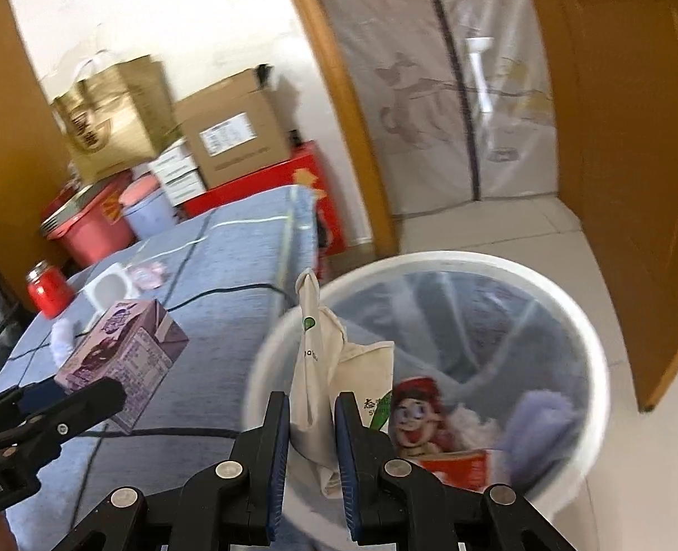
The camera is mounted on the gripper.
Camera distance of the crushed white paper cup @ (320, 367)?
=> 13.1 cm
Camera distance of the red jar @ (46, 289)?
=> 47.8 cm
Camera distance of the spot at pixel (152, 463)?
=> 18.9 cm
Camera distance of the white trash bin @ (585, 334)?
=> 18.1 cm
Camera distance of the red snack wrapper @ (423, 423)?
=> 27.9 cm
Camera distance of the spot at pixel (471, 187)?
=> 134.3 cm
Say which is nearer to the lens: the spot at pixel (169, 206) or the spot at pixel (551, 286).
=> the spot at pixel (551, 286)
